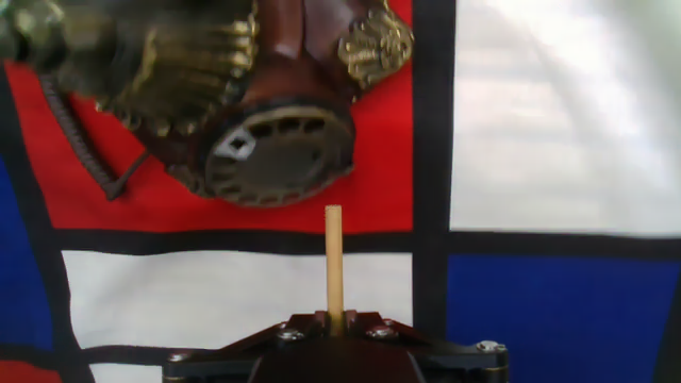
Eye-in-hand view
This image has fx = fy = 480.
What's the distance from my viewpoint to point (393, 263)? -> The z-distance from the camera to point (393, 263) is 14.9 in.
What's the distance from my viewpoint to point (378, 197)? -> The z-distance from the camera to point (378, 197) is 14.3 in.
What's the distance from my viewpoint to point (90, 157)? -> The z-distance from the camera to point (90, 157) is 14.0 in.
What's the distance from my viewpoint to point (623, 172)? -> The z-distance from the camera to point (623, 172) is 13.7 in.
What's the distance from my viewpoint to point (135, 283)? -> The z-distance from the camera to point (135, 283) is 15.6 in.
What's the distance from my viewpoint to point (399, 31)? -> The z-distance from the camera to point (399, 31) is 11.7 in.
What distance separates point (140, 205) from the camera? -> Measured from the camera, point (140, 205) is 14.9 in away.
